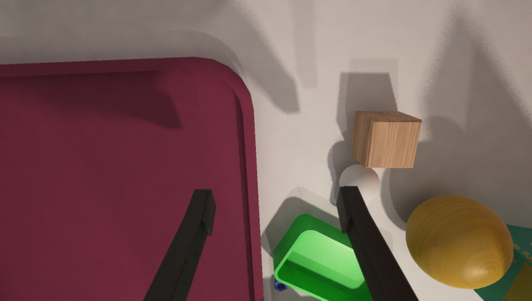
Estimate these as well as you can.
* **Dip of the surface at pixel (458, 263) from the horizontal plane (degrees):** 36
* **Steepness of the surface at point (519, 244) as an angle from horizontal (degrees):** 90
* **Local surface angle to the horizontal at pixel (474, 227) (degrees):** 50
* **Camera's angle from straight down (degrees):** 18
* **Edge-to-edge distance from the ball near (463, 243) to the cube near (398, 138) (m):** 0.03
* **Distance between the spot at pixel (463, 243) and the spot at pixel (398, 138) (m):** 0.07
